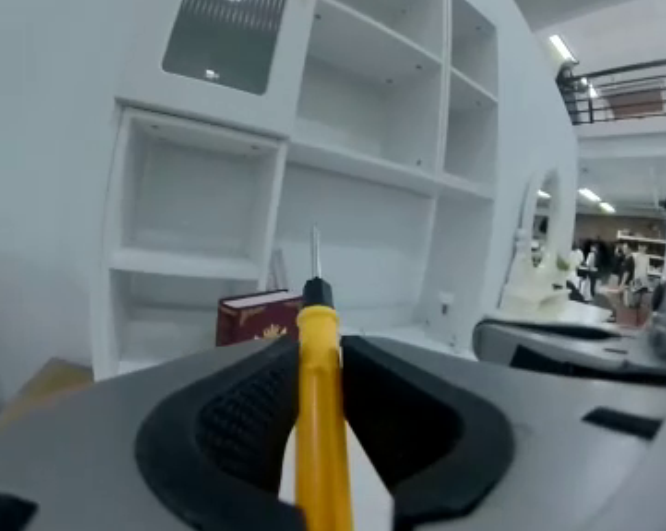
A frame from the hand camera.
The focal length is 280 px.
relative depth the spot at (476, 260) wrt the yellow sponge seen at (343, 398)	No yellow sponge in view.
